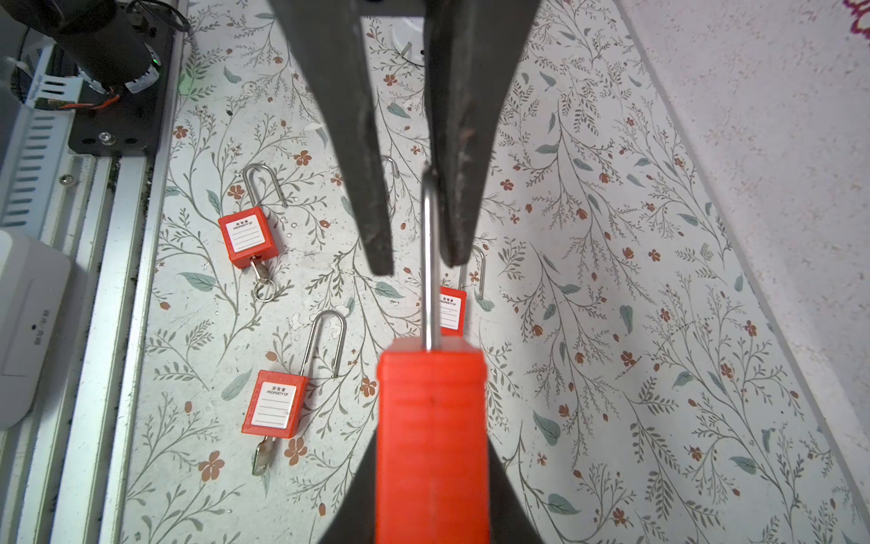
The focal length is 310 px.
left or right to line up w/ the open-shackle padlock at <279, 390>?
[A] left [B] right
A
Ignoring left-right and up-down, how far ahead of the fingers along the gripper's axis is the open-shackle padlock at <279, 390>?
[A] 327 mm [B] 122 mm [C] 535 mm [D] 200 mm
B
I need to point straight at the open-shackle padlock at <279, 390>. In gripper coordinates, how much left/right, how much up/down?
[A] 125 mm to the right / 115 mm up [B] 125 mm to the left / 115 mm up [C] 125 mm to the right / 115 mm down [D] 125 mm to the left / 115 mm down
D
